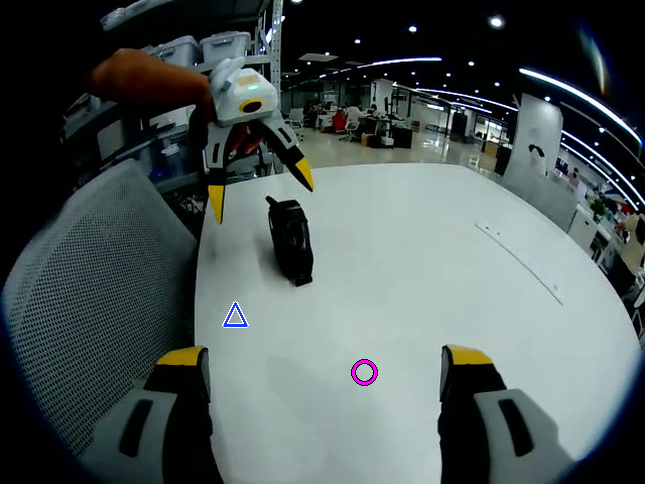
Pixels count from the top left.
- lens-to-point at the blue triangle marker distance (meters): 0.234
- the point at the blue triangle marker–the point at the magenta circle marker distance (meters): 0.162
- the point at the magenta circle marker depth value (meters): 0.182
